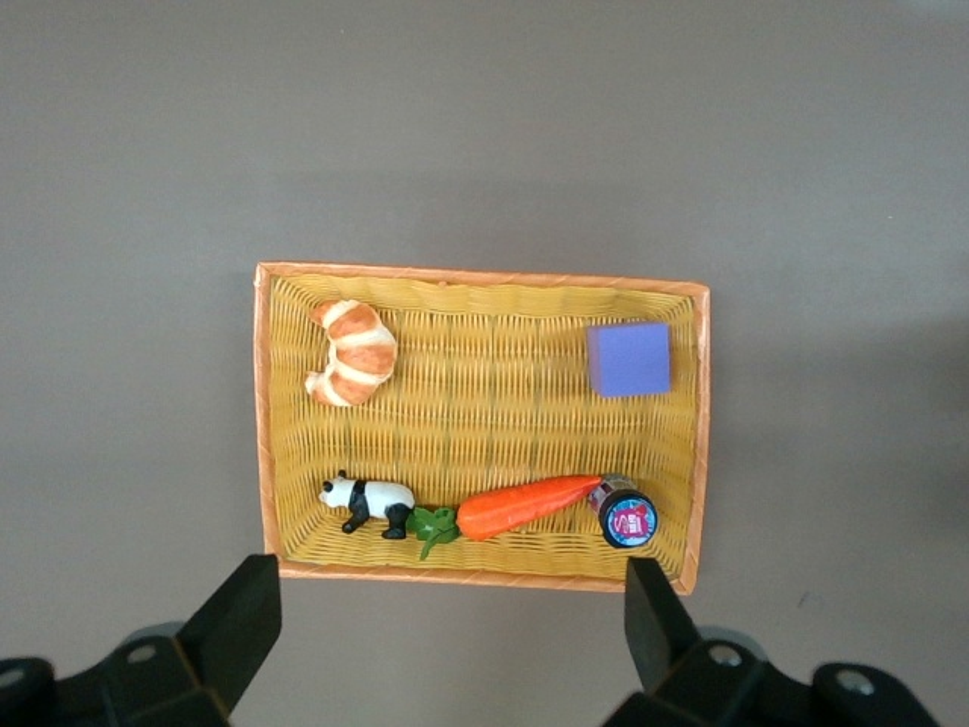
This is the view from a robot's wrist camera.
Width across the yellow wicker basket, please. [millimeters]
Just about 277 mm.
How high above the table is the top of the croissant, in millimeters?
It reaches 54 mm.
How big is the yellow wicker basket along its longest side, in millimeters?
394 mm, roughly.
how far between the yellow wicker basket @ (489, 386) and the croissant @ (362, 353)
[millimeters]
I'd say 128 mm.
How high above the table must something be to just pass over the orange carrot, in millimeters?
Its top is 37 mm up.
